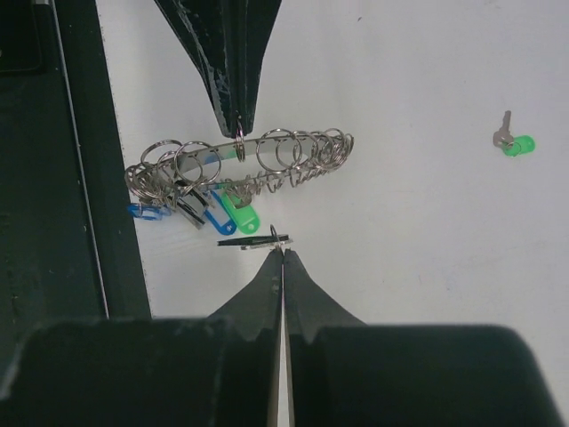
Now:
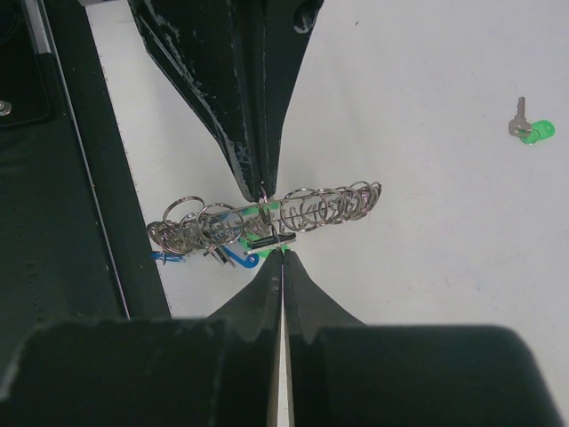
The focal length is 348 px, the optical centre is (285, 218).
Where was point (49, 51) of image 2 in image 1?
[46, 3]
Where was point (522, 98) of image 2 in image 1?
[508, 112]
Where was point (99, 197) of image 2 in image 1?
[83, 156]
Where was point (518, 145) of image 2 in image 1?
[500, 156]
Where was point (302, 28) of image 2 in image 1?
moved
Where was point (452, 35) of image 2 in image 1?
[449, 43]
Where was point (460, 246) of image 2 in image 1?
[435, 246]
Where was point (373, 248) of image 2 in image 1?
[352, 238]
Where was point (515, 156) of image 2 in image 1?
[496, 166]
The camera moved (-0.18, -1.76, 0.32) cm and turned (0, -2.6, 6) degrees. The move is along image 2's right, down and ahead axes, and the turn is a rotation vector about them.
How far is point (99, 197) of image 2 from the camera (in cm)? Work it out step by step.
Match in image 1: (83, 156)
Lens distortion: small
Without the rotation = (83, 156) rotated by (0, 2.6, -6) degrees = (98, 178)
Disparity in y = 178 − 197 = -19 px
Pixels from centre = 178 − 218 = -40 px
Depth = (focal length × move down − pixels from centre × move ahead) / disparity = (348 × (-1.76) − (-40) × 0.32) / (-19) = (-612.48 − (-12.8)) / (-19) = -599.68 / (-19) = 31.6 cm
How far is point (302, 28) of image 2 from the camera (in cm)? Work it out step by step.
Match in image 1: it moved, so can't triangulate
Depth ≈ 9.9 cm
